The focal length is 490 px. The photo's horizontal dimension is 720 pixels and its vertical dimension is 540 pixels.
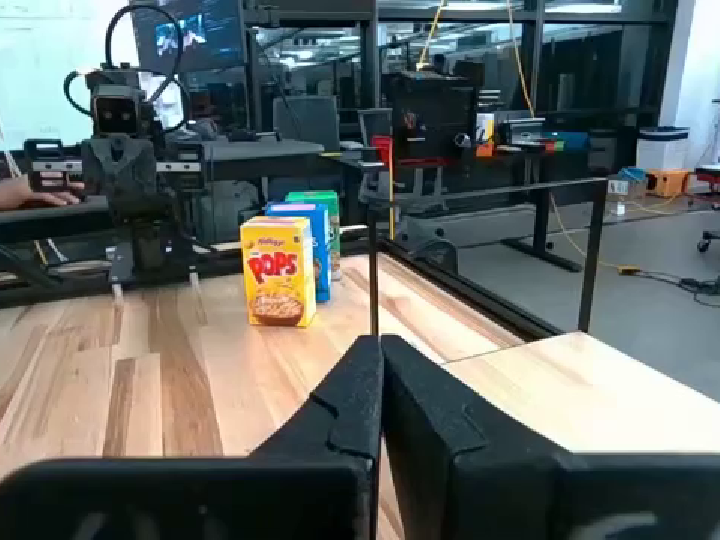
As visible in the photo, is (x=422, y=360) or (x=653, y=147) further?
(x=653, y=147)

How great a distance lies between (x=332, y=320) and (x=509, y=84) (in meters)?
4.314

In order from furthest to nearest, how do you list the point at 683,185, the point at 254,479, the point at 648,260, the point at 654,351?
the point at 683,185, the point at 648,260, the point at 654,351, the point at 254,479

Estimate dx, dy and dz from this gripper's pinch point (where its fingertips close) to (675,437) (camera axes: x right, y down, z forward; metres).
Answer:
(0.186, 0.082, 0.193)

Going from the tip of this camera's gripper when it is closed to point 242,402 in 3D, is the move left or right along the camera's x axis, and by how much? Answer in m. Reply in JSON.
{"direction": "left", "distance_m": 0.110}

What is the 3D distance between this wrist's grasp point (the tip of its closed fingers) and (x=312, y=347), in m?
0.422

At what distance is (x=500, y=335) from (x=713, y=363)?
218.7 centimetres

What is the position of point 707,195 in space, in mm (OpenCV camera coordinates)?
(3328, -713, 4819)

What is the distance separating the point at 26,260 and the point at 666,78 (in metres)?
5.437

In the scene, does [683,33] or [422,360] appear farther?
[683,33]

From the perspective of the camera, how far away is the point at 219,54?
3.798ft

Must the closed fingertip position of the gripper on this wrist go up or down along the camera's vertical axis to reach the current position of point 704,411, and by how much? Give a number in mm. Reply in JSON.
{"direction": "down", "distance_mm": 73}

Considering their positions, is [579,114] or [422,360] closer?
[422,360]

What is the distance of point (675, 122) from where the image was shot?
4602 millimetres

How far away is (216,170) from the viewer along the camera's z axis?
1132 millimetres

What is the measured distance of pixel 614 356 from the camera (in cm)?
39.4

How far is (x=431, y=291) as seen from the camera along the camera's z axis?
662mm

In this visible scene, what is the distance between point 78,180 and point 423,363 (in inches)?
22.21

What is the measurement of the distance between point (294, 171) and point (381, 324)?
75.9 cm

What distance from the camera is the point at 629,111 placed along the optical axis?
15.593 feet

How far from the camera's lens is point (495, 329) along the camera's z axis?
1.805ft

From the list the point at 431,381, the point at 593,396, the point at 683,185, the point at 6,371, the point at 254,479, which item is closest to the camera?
the point at 254,479

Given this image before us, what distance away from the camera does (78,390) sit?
449mm

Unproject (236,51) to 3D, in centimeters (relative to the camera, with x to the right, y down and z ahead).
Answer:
(-29.4, -51.5, 113.6)

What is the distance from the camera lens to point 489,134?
303.3 centimetres

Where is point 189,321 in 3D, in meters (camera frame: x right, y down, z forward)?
(-0.210, 0.064, 0.589)

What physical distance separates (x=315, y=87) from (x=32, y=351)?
3.584 meters
